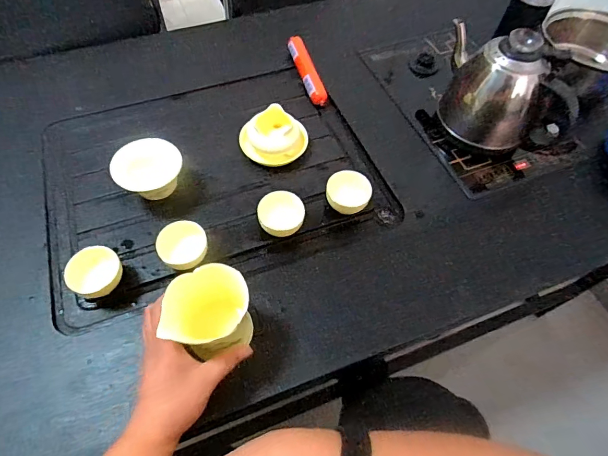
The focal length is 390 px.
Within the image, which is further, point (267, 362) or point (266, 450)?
point (267, 362)

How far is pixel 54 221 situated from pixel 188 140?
21.9cm

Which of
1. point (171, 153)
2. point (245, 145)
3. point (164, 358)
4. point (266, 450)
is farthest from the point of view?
point (245, 145)

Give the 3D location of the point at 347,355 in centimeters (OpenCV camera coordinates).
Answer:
(4.8, 14.6, 46.0)

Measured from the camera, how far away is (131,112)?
0.623 meters

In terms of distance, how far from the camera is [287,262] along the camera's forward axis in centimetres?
50.8

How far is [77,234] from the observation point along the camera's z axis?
0.511m

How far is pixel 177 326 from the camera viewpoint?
0.349 meters

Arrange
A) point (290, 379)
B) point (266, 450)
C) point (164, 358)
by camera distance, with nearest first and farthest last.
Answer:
1. point (266, 450)
2. point (164, 358)
3. point (290, 379)

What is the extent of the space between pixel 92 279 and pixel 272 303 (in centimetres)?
21.0

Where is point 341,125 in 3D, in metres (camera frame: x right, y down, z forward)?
(0.059, -0.169, 0.642)

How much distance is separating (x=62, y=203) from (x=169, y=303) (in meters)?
0.300

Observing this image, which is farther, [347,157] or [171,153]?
[347,157]

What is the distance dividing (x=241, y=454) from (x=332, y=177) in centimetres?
34.7

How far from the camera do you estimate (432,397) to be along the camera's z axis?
44.9 cm

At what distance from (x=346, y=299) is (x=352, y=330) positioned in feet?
0.124

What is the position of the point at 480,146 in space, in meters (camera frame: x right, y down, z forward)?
(0.269, -0.126, 0.613)

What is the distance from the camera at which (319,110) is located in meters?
0.660

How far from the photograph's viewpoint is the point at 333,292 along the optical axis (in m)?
0.499

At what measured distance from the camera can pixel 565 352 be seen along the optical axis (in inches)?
45.51

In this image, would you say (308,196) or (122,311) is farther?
(308,196)

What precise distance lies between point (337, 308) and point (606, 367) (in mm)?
986

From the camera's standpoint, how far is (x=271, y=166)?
0.585 meters
